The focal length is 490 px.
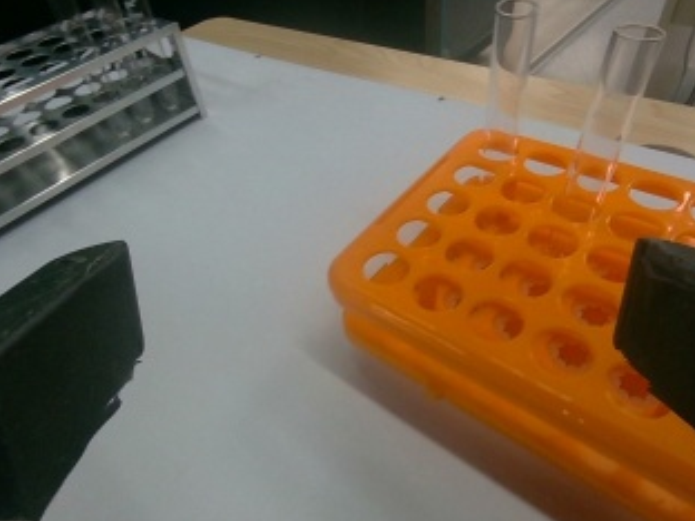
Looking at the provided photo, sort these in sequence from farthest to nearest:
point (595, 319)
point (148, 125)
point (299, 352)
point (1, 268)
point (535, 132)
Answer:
point (148, 125) → point (535, 132) → point (1, 268) → point (299, 352) → point (595, 319)

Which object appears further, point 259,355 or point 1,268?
point 1,268

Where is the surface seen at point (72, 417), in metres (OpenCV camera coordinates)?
(-0.039, 0.022, 0.067)

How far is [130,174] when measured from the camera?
1.113 feet

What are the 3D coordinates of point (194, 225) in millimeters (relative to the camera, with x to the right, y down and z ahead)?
(-92, -21, 292)

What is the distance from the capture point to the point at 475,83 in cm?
41.9

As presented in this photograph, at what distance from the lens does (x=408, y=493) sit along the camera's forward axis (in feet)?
0.56

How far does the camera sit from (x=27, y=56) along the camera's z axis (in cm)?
33.1

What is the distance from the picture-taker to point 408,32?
1499 mm

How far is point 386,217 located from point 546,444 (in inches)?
4.08

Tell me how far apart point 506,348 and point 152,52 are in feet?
1.04

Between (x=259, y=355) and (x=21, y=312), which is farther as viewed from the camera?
(x=259, y=355)

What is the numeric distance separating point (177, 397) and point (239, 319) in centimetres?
4.6

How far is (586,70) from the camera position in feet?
5.83

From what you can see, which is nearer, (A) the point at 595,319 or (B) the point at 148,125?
(A) the point at 595,319

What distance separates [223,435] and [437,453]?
0.09 meters

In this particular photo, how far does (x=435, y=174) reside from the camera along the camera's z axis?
0.724ft

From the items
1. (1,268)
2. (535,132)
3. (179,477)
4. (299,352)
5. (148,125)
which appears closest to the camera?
(179,477)

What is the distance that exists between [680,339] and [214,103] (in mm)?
393

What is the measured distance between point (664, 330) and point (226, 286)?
212mm

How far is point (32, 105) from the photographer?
31.9 centimetres

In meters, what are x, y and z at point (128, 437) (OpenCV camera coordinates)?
(-0.091, 0.074, 0.199)

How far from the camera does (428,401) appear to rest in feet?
0.64
